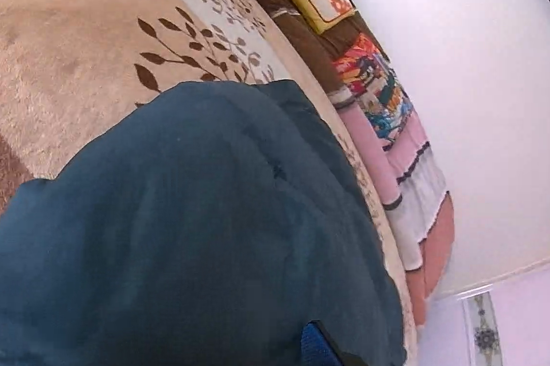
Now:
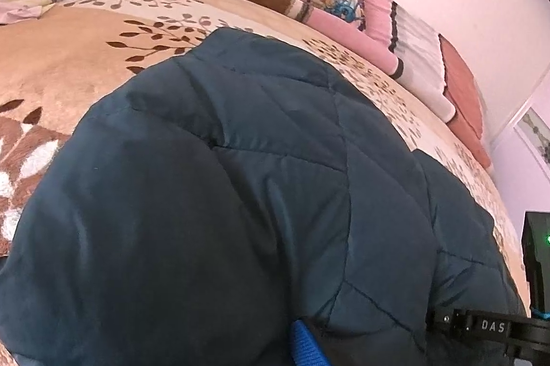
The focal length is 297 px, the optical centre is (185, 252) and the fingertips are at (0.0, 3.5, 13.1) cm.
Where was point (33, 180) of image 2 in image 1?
out of view
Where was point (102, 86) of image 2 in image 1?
[88, 71]
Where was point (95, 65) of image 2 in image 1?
[99, 37]
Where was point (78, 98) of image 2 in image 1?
[44, 74]
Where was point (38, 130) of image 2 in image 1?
out of view
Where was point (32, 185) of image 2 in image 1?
out of view
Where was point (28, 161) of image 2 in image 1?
out of view
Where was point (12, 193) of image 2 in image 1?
out of view
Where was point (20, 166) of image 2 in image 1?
out of view
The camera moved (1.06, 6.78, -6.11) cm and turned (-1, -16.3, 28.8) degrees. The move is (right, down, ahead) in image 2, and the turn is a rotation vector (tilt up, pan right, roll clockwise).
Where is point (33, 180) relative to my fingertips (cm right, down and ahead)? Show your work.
Same point in image 1: out of view, so can't triangulate
Depth ≈ 17.2 cm
Right of the camera ≈ -9.9 cm
Down from the camera ≈ -4.7 cm
From the fingertips = (right, down, depth) - fingertips = (-9.9, -4.7, 17.2) - (0.0, 3.5, 13.1) = (-9.9, -8.2, 4.1) cm
Would the fingertips close on that exact spot? no
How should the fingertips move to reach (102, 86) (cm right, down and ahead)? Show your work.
Same point in image 1: (88, 71)
Lens distortion: too large to triangulate
Depth ≈ 23.1 cm
Right of the camera ≈ -7.6 cm
Down from the camera ≈ -15.0 cm
From the fingertips = (right, down, depth) - fingertips = (-7.6, -15.0, 23.1) - (0.0, 3.5, 13.1) = (-7.6, -18.5, 10.0) cm
Would the fingertips close on that exact spot? no
